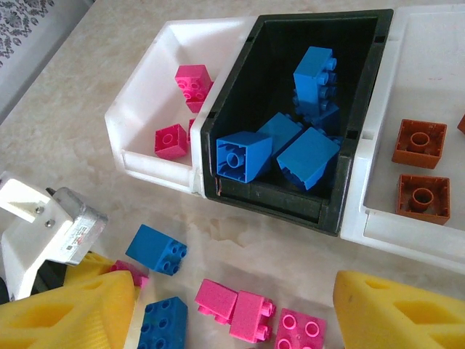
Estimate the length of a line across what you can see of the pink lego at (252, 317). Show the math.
Actual size ≈ 2.8 cm
Opposite edges: (233, 313), (268, 322)
Size in the image = sqrt((268 - 233)^2 + (322 - 313)^2) = 36 px
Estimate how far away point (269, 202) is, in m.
0.235
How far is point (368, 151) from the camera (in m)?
0.180
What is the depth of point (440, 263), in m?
0.181
